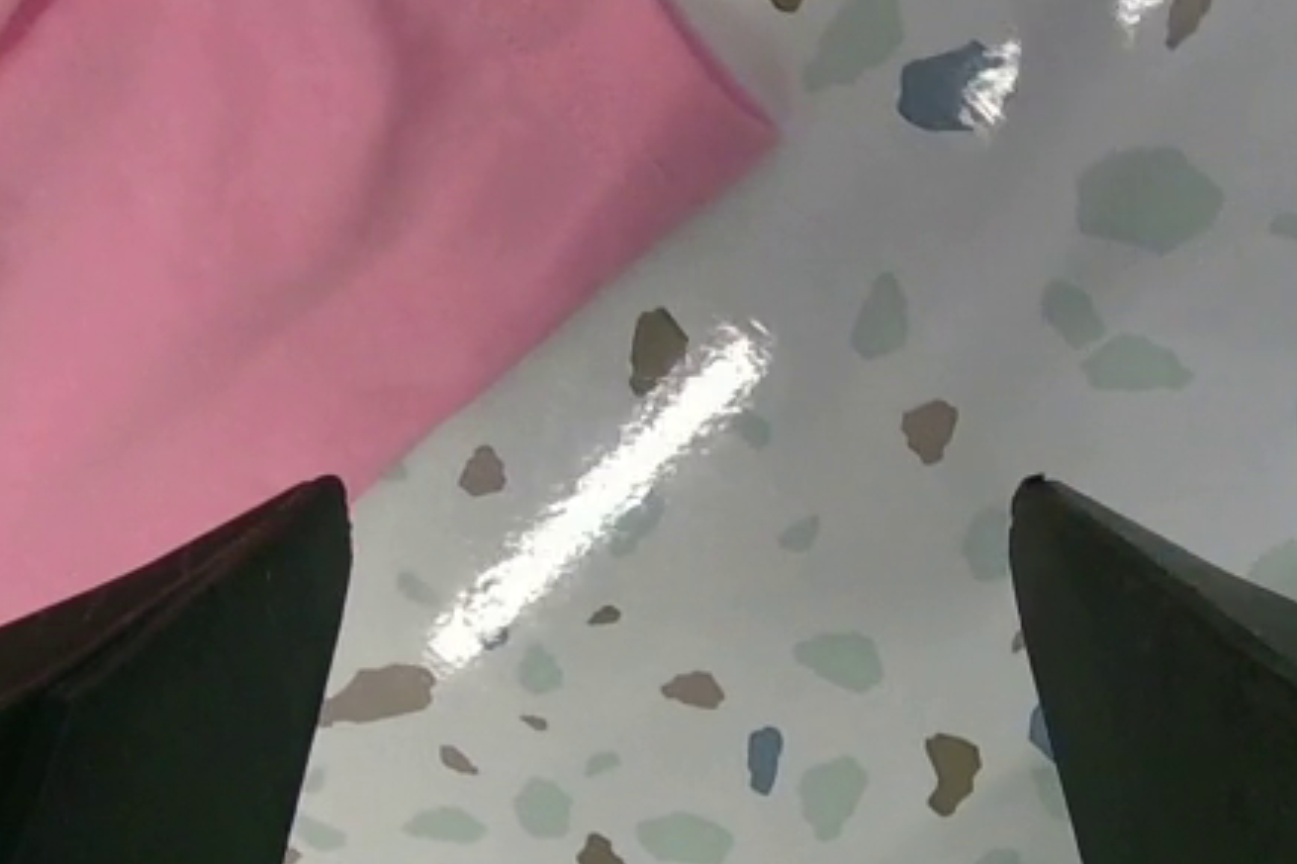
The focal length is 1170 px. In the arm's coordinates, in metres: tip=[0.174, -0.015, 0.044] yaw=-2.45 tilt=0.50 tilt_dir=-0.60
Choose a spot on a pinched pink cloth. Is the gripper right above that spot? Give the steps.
Pinched pink cloth: at (200, 78)
Spot straight below the gripper: (717, 391)
Gap right in the picture ≈ -0.077 m
Gap up in the picture ≈ 0.048 m
Picture right, in the arm's axes = (cos(yaw), sin(yaw)) = (cos(-2.45), sin(-2.45)) = (-0.770, -0.638)
Picture up, in the arm's axes = (-sin(yaw), cos(yaw)) = (0.638, -0.770)
Move = gap right × picture right + gap up × picture up = -0.077 × (-0.770, -0.638) + 0.048 × (0.638, -0.770) = (0.090, 0.012) m
Goal = tip + move = (0.174, -0.015) + (0.090, 0.012) = (0.264, -0.003) m
Length of the move = √(0.090² + 0.012²) = 0.091 m
Lined up (within 0.02 m)? 0.091 ≥ 0.02, so no
